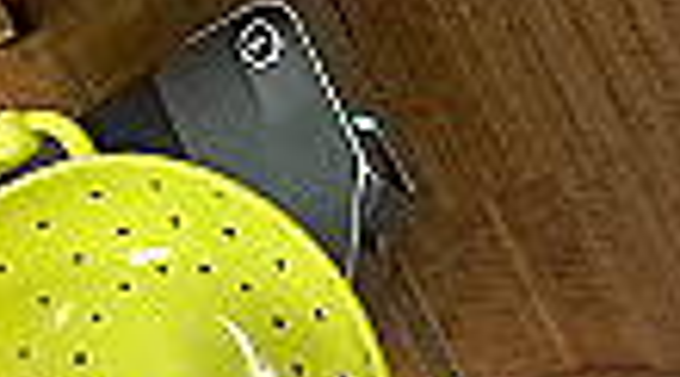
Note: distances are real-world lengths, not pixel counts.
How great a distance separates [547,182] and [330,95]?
1.388 ft

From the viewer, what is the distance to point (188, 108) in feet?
2.428

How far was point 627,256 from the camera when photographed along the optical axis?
2.986 feet

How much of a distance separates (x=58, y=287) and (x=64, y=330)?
0.042ft

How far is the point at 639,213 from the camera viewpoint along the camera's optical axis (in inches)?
34.98

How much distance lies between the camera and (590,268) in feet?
3.053

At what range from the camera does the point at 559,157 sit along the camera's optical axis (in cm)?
89.7

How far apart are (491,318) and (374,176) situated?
451 mm

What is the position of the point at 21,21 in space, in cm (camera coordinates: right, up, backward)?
(-66.8, 35.1, -110.4)

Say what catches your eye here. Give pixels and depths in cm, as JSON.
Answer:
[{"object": "wide yellow-green bowl", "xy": [126, 324], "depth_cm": 16.0}]

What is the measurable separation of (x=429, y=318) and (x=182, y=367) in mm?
909

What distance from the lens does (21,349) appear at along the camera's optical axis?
0.148 meters

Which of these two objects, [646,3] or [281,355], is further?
[646,3]

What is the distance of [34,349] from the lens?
15.0 centimetres

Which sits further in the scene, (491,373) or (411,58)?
(491,373)

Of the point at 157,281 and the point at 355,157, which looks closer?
the point at 157,281

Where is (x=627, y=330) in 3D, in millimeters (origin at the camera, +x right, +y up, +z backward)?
(453, -225, -940)

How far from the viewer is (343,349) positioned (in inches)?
6.05
